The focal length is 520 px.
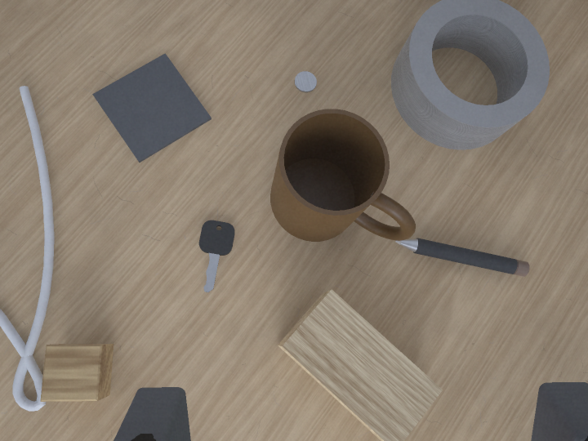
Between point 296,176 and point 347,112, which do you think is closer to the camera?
point 347,112

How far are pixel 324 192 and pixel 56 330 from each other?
0.219 metres

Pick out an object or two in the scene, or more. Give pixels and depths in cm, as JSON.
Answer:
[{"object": "key", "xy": [216, 247], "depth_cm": 38.8}, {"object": "marker", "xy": [466, 256], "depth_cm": 39.8}, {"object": "mug", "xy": [334, 179], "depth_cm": 40.9}, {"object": "tile", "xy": [152, 107], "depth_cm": 40.6}, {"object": "block", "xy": [360, 368], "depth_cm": 34.4}, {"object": "cube", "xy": [77, 372], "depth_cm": 33.0}]

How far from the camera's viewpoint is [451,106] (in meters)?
0.384

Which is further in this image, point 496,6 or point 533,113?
point 533,113

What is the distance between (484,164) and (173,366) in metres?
0.292

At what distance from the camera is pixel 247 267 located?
391mm

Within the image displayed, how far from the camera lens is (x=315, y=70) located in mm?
432

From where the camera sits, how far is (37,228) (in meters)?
0.381

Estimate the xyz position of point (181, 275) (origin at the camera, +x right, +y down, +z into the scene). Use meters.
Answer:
(-0.083, 0.041, 0.384)

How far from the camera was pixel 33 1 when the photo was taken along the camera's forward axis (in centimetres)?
41.9

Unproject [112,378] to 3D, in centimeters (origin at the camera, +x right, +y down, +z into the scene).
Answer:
(-12.7, 11.1, 36.4)

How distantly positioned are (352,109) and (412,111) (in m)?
0.049

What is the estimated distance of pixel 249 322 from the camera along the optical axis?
0.382 m

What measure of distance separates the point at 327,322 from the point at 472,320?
12.6 centimetres

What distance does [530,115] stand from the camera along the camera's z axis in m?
0.444

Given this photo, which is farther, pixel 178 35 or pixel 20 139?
pixel 178 35

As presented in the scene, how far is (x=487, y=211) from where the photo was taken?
1.379ft
